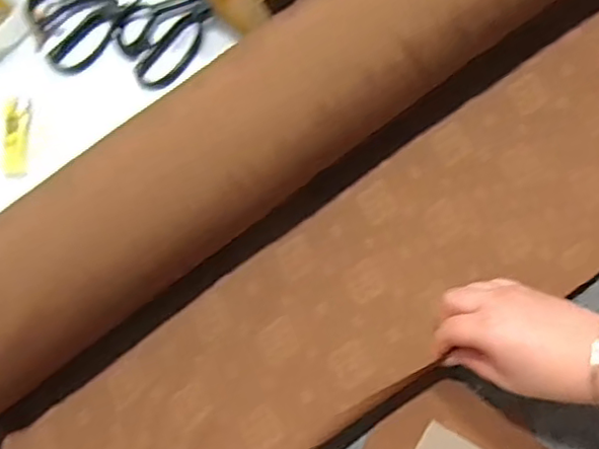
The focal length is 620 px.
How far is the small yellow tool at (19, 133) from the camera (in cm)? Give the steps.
Edge pixels: (18, 98), (13, 177)
True size across the line of sight ~ 7.7 cm
Apparent size = sqrt((18 - 13)**2 + (177 - 98)**2) = 79 px
Depth = focal length * true size / apparent size = 620 * 7.7 / 79 = 60.4 cm
